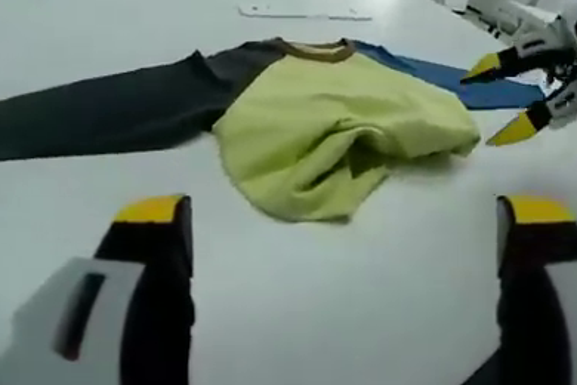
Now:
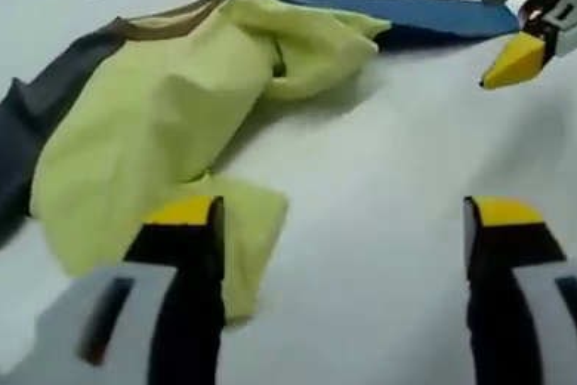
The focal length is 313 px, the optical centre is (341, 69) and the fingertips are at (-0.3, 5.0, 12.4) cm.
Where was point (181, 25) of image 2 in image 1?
[328, 56]
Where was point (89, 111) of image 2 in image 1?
[269, 89]
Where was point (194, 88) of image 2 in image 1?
[342, 104]
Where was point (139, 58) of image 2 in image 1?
[299, 69]
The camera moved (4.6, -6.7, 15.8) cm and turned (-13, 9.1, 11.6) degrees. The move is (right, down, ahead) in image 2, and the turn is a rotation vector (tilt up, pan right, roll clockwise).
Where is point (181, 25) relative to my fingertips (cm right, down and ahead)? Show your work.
In image 1: (328, 56)
Lens distortion: too large to triangulate
Depth ≈ 27.3 cm
Right of the camera ≈ -15.6 cm
Down from the camera ≈ -4.3 cm
Offset = (right, down, depth) − fingertips = (-15.6, -4.3, 27.3) − (-0.3, 5.0, 12.4) = (-15.3, -9.3, 14.9) cm
Between the fingers? no
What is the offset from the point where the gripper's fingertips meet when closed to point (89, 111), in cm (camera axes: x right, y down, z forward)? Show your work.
In image 1: (269, 89)
Lens distortion: too large to triangulate
Depth ≈ 17.2 cm
Right of the camera ≈ -18.5 cm
Down from the camera ≈ 3.1 cm
Offset = (right, down, depth) − fingertips = (-18.5, 3.1, 17.2) − (-0.3, 5.0, 12.4) = (-18.2, -1.9, 4.8) cm
Between the fingers? no
